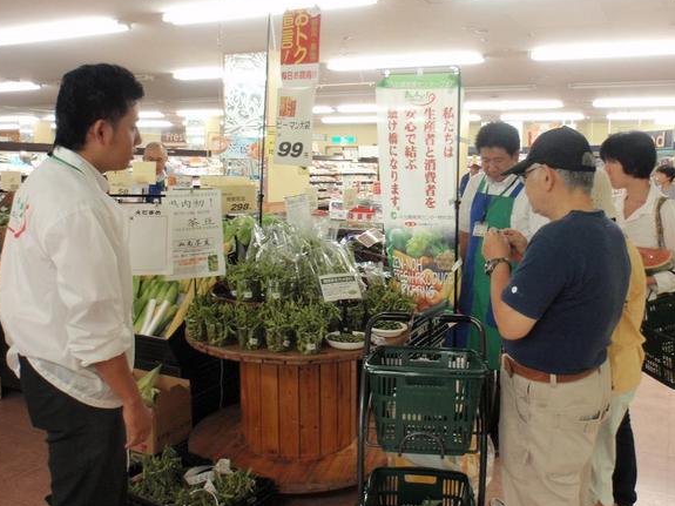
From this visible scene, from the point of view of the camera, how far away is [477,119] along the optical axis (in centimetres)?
2025

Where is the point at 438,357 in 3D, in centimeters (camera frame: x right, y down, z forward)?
(37, 38, 212)

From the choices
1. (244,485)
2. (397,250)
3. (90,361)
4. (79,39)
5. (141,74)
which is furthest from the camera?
(141,74)

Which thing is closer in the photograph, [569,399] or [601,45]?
[569,399]

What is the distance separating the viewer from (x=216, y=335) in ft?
9.38

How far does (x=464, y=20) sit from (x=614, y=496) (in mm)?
6372

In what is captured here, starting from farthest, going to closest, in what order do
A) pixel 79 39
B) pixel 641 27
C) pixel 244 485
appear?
1. pixel 79 39
2. pixel 641 27
3. pixel 244 485

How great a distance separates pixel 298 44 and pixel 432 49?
5.79 metres

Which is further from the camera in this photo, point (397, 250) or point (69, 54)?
point (69, 54)

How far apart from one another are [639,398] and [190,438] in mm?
3298

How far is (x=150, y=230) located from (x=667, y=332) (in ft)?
8.33

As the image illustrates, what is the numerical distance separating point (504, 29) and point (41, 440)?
7.39 metres

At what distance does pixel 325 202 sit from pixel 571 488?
9846 mm

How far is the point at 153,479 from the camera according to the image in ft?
9.00

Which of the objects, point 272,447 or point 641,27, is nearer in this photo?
point 272,447

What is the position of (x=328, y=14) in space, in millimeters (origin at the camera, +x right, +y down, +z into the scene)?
(-119, -3047, 7441)

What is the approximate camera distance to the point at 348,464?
10.0 feet

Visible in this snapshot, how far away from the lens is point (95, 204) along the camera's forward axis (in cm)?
178

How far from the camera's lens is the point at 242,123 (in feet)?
25.0

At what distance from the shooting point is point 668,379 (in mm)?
2470

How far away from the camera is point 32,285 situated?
1815 mm

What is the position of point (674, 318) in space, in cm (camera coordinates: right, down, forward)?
(156, 31, 268)

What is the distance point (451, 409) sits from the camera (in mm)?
1790
